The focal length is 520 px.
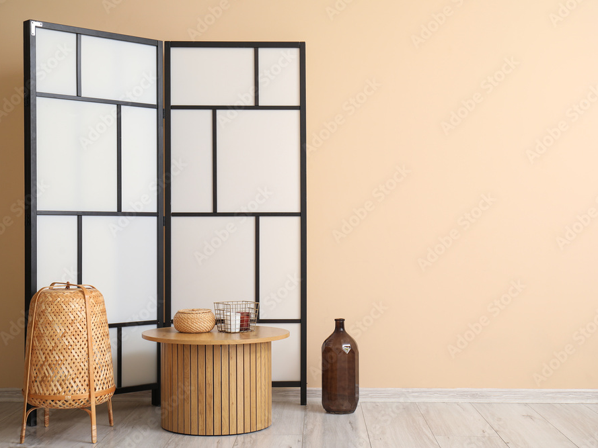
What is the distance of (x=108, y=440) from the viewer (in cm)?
254

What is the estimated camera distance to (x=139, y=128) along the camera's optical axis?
3112mm

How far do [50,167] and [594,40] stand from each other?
347 centimetres

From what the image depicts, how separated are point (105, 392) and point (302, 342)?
1.15 metres

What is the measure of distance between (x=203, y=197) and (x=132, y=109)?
0.67 meters

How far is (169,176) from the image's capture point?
318 centimetres

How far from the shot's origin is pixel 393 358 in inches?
131

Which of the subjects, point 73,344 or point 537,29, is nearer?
point 73,344

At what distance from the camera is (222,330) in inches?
109

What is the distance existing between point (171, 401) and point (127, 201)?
1.19 meters

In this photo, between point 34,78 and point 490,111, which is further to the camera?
point 490,111

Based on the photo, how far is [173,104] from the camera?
3.20m

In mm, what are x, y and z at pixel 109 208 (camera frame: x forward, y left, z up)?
(3006, 1106, 91)

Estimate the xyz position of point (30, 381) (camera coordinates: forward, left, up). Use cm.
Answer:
(253, 132, -78)

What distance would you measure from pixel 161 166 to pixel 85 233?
1.96ft

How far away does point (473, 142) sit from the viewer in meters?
3.38

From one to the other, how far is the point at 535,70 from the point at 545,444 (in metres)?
2.28

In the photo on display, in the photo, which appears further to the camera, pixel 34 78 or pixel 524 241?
pixel 524 241

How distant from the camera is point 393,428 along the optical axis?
2.75 m

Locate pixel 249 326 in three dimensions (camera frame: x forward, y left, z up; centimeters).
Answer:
(282, 27, -56)

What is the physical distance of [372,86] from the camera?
3392mm
